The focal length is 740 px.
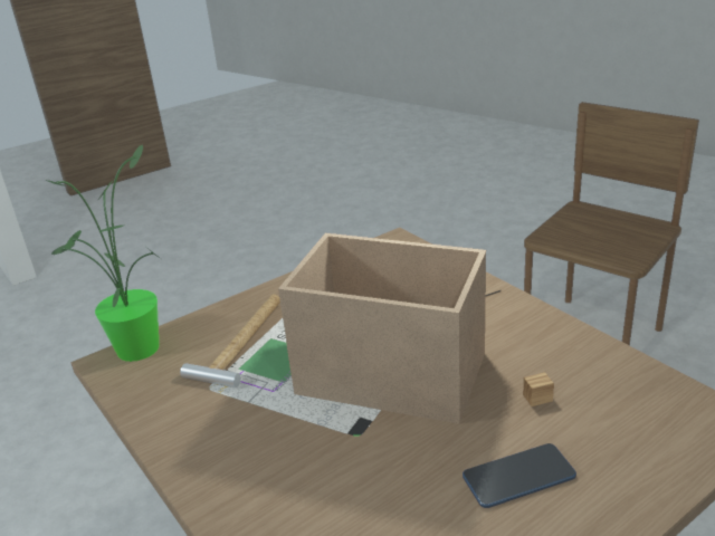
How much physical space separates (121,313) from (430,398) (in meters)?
0.606

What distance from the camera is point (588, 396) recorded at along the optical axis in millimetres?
1242

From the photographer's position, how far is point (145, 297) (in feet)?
4.722

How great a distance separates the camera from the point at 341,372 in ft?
4.087

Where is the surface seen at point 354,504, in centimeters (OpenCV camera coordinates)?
(-0.4, 34.7, 108.2)

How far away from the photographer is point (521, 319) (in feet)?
4.775

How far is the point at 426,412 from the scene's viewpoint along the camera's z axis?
1.224 m

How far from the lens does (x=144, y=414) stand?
129.7 centimetres

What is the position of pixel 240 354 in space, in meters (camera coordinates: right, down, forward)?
(-0.224, 0.167, 1.429)

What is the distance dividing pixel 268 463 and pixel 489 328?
517 millimetres

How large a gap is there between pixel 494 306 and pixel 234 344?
1.730ft

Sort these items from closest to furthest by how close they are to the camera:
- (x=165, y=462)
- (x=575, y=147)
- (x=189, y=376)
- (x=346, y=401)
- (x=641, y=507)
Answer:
(x=641, y=507) < (x=165, y=462) < (x=346, y=401) < (x=189, y=376) < (x=575, y=147)

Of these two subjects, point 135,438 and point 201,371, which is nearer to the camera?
point 135,438

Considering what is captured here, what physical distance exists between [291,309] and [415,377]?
0.758 feet

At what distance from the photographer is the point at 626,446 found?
1136 mm

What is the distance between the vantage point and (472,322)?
1.211 metres
